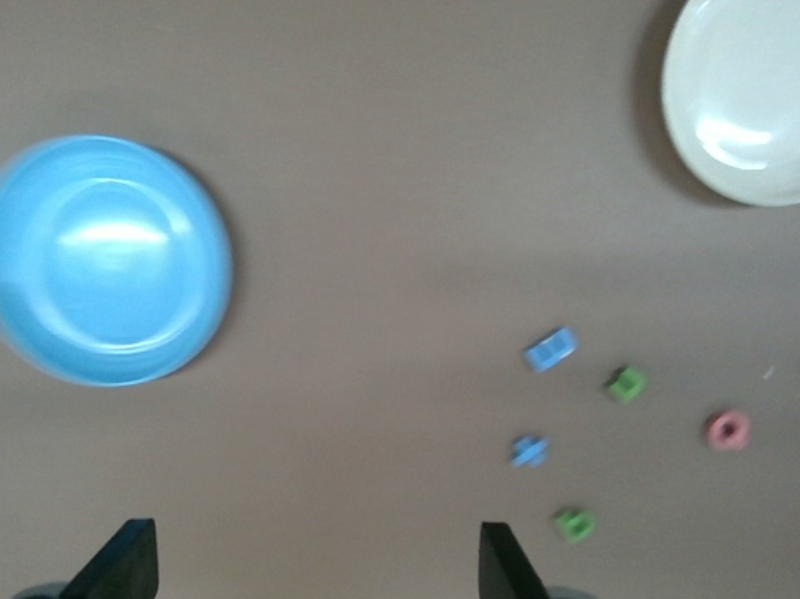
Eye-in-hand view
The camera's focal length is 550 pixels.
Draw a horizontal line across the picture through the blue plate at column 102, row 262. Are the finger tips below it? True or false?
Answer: true
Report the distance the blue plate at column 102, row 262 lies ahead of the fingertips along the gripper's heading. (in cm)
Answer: ~29.9 cm
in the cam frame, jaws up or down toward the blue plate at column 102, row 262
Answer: up
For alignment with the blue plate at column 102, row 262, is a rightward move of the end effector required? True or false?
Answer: false
